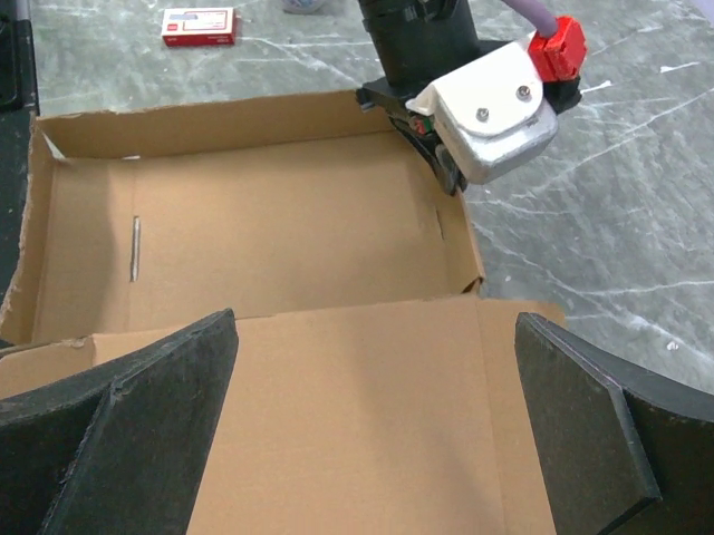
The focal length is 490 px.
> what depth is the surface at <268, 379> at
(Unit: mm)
315
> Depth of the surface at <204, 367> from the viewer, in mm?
129
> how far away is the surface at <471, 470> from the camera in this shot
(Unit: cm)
29.8
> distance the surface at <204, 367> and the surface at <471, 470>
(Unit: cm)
22.7
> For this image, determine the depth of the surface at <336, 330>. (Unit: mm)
322
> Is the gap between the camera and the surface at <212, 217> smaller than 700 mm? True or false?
true
